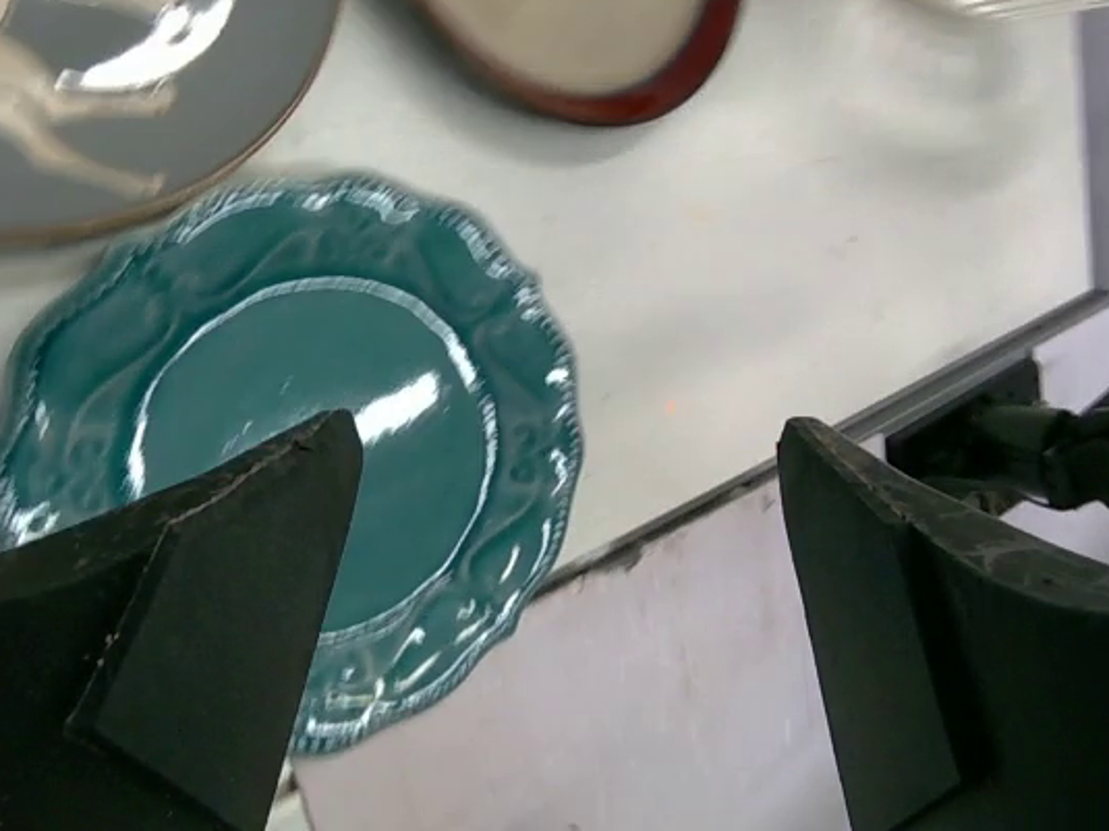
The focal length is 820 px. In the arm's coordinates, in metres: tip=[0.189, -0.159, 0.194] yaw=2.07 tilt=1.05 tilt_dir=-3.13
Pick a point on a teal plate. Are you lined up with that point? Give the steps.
Teal plate: at (289, 301)
Going straight down, the gripper lands at: (267, 384)
Gap right in the image ≈ 0.006 m
Gap up in the image ≈ 0.030 m
Image right, in the arm's axes = (cos(yaw), sin(yaw)) = (cos(2.07), sin(2.07)) = (-0.479, 0.878)
Image up, in the arm's axes = (-sin(yaw), cos(yaw)) = (-0.878, -0.479)
Move = gap right × image right + gap up × image up = 0.006 × (-0.479, 0.878) + 0.030 × (-0.878, -0.479) = (-0.029, -0.009) m
Goal = tip + move = (0.189, -0.159) + (-0.029, -0.009) = (0.160, -0.168) m
Distance to move = √((-0.029)² + (-0.009)²) = 0.030 m
Lined up (within 0.02 m)? 0.030 ≥ 0.02, so no
